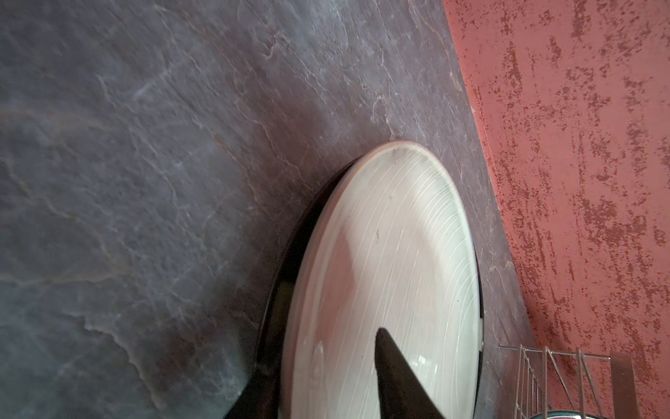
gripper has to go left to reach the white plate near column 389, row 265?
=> nope
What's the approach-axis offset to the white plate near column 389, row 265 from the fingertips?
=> 6.4cm
